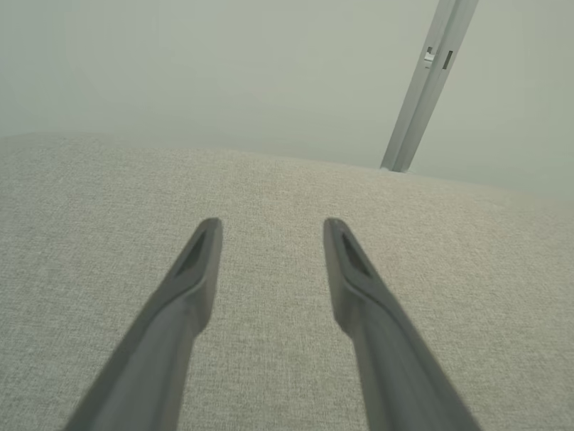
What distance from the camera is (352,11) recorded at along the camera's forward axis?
62.7 cm

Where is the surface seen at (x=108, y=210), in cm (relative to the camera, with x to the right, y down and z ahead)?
(-15.4, -0.4, 29.0)

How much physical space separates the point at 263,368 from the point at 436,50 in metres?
0.693

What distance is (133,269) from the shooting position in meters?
0.241

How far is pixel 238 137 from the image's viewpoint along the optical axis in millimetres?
746

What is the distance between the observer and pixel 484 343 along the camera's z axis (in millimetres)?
245

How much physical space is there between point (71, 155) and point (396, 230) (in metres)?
0.354

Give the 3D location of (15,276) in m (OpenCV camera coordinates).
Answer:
(-0.183, 0.041, 0.219)

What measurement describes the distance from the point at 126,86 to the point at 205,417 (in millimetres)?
674

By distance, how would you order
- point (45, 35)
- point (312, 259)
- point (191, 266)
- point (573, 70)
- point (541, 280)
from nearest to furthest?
point (191, 266) → point (312, 259) → point (541, 280) → point (45, 35) → point (573, 70)

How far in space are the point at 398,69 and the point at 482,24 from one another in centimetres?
16.8

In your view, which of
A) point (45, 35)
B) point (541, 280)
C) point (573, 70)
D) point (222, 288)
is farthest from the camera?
point (573, 70)

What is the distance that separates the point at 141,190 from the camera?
12.75 inches

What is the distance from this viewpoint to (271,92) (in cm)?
69.7

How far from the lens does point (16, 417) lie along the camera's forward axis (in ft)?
0.520

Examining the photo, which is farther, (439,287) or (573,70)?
(573,70)

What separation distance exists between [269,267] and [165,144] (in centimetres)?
25.3

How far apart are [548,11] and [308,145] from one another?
50.7 centimetres

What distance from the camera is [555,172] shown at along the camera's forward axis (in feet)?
2.752

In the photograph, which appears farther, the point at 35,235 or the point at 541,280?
the point at 541,280

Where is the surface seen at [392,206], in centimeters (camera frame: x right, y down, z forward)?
(11.3, -1.0, 37.8)

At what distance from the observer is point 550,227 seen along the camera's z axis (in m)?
0.411

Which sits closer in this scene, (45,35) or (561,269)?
(561,269)
